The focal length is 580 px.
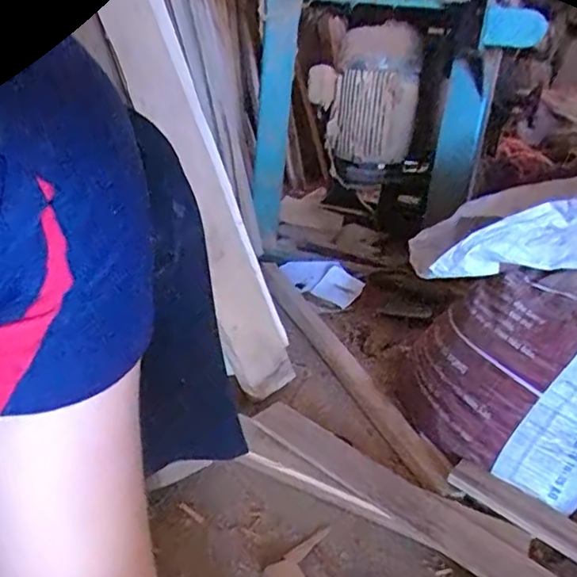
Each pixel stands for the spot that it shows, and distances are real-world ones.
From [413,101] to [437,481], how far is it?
93.8 cm

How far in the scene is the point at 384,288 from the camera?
138.6 cm

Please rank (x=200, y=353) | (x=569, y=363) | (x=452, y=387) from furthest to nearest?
1. (x=452, y=387)
2. (x=569, y=363)
3. (x=200, y=353)

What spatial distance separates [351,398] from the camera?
3.244ft

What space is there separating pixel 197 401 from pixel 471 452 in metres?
0.469

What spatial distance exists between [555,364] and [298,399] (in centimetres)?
43.5

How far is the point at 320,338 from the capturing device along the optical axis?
114.8 cm

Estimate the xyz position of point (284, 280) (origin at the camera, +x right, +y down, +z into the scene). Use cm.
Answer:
(-1.0, -1.7, 133.0)

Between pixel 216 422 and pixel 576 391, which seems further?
pixel 576 391

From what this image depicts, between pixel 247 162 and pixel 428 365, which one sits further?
pixel 247 162

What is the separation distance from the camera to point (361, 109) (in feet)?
4.499

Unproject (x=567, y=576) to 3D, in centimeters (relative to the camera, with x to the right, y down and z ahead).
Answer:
(31.4, 32.4, 65.1)

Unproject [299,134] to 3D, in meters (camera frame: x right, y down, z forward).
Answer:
(0.044, -0.597, 2.240)

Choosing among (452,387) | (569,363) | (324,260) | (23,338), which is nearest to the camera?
(23,338)

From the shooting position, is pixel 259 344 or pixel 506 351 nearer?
pixel 506 351

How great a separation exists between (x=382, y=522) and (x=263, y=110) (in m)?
1.024

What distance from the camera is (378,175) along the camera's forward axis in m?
1.768

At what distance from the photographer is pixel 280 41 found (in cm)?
133.9

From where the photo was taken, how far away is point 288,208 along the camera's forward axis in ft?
6.275

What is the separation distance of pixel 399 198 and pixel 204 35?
72.9cm

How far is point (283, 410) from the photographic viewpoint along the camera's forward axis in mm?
884

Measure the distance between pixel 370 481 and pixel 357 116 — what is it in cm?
90.5

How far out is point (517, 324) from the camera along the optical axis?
0.772 meters
